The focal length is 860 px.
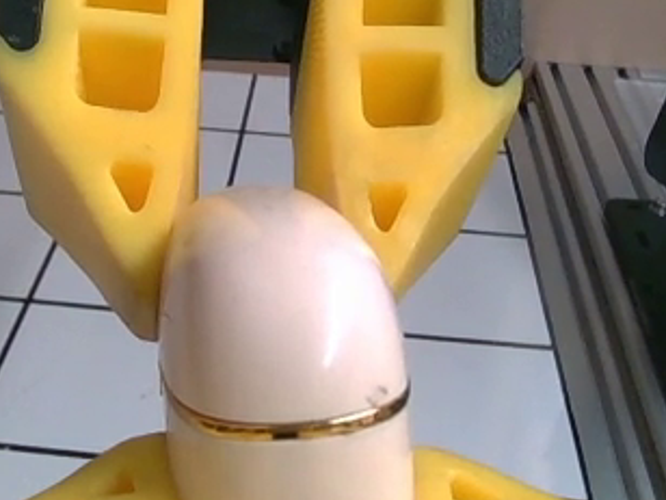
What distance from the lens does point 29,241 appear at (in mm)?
525

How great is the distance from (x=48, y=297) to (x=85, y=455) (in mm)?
115

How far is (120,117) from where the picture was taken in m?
0.100

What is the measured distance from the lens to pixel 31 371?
1.463 ft

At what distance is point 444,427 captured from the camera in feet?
1.450

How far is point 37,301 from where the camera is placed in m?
0.486

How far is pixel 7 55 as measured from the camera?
100 mm

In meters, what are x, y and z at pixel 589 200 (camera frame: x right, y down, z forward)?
(0.178, -0.036, 0.608)

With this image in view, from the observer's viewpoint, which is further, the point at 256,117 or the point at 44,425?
the point at 256,117

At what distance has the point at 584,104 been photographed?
0.713 metres

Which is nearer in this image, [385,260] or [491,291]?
[385,260]

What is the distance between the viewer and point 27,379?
0.440m

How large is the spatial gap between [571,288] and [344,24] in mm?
460

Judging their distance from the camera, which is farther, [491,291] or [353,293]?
[491,291]

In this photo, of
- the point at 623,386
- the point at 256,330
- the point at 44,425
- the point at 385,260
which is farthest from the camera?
the point at 623,386

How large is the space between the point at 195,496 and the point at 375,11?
0.227 ft

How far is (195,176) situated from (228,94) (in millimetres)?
593

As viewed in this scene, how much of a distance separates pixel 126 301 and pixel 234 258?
3.4cm

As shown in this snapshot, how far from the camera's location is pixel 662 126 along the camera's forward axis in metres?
0.451

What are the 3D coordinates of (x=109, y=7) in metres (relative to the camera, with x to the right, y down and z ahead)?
(-0.030, -0.032, 0.110)

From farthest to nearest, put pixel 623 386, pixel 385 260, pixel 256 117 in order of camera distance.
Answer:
pixel 256 117 → pixel 623 386 → pixel 385 260

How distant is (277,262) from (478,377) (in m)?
0.411

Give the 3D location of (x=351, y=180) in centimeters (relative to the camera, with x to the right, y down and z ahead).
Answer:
(0.2, -0.8, 10.3)
